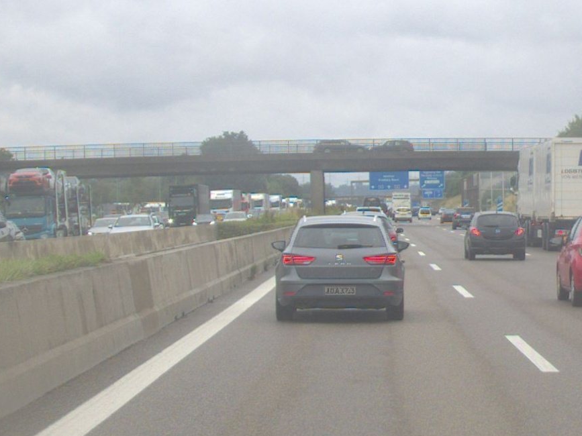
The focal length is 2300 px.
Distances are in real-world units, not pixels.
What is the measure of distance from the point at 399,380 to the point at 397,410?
2965 mm

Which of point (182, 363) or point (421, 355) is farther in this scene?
point (421, 355)

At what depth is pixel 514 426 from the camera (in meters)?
16.1

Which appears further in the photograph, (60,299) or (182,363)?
(182,363)

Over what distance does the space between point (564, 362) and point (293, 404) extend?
5415 mm

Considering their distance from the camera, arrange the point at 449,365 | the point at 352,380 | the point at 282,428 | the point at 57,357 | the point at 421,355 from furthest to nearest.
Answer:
the point at 421,355 → the point at 449,365 → the point at 352,380 → the point at 57,357 → the point at 282,428

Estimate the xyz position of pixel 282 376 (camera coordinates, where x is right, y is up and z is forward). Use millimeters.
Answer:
(-76, -1404, 20463)

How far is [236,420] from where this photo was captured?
1642 centimetres

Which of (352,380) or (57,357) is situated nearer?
(57,357)

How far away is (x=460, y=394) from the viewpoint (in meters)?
18.7

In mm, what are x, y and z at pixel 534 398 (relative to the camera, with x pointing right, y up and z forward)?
(1928, -1425, 18149)

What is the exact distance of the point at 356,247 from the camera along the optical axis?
2903 cm

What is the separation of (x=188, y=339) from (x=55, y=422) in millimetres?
9747

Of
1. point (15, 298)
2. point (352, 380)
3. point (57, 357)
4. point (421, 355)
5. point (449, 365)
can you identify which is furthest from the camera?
point (421, 355)

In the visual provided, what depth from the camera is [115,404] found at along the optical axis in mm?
17720

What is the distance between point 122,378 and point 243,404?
111 inches

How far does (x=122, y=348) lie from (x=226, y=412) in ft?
18.8

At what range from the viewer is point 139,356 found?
76.1ft

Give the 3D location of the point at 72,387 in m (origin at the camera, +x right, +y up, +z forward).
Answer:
(-1.81, -1.39, 19.16)

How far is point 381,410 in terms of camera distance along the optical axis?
17.3 m

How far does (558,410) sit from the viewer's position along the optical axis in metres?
17.2

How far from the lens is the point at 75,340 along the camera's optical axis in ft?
65.4

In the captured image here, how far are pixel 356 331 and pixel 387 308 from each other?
114 cm
